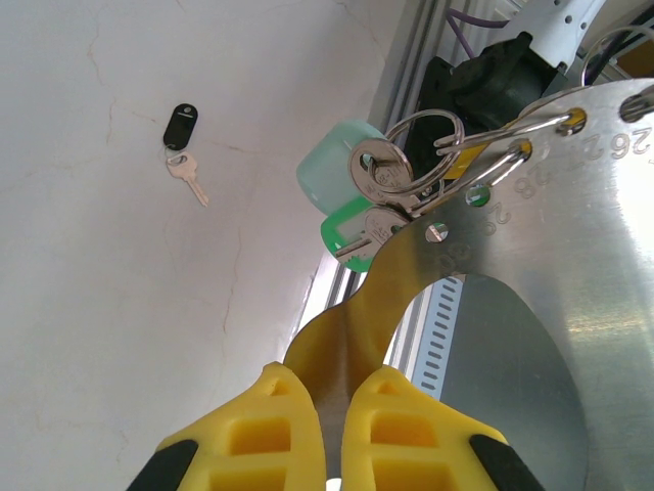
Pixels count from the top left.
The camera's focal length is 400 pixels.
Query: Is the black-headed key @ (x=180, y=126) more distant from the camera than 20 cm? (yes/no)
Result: Yes.
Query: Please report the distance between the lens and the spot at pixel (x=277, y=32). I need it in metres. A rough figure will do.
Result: 0.43 m.
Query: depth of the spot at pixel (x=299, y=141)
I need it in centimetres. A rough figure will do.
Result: 42 cm.
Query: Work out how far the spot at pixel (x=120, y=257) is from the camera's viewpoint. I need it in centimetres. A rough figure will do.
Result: 33 cm.
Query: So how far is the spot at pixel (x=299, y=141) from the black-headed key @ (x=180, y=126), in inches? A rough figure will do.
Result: 5 in.
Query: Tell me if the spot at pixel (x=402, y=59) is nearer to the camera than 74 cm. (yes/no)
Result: Yes.
